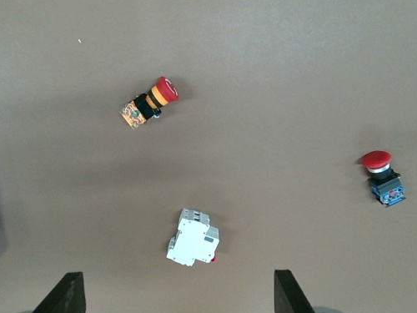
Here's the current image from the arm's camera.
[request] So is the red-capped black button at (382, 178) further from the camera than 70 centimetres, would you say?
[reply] No
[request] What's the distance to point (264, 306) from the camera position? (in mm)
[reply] 564 millimetres
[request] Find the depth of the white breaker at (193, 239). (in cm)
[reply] 48.4 centimetres
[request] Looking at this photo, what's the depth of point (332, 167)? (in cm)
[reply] 49.0 centimetres
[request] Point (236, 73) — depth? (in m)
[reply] 0.450 metres
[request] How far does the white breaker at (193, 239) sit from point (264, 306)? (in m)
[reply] 0.200 metres
